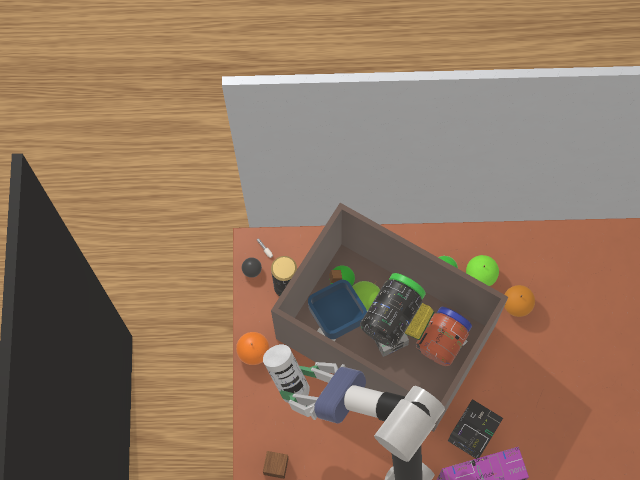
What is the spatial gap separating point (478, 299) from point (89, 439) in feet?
3.300

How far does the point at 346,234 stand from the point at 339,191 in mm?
630

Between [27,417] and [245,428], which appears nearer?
[27,417]

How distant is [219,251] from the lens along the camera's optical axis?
12.210 ft

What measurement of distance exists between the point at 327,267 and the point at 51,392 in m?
0.628

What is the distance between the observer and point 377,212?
3.424m

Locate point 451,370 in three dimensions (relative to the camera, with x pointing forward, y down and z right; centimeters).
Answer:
(263.7, 27.1, 27.3)

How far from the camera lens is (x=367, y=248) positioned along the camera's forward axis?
265.3 centimetres

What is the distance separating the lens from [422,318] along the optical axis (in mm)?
2516

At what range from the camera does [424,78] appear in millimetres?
2668

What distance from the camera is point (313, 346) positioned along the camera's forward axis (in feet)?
8.293

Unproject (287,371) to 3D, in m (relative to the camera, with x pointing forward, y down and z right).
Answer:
(2.384, 0.246, -0.061)

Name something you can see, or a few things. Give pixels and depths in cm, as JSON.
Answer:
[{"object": "jar", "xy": [444, 336], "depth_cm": 257.2}]

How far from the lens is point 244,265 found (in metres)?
2.681

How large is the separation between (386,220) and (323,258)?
2.909ft

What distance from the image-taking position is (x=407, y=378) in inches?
103.66

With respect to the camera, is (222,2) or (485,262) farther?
(222,2)

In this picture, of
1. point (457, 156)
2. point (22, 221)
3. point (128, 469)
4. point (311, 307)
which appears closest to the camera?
point (22, 221)
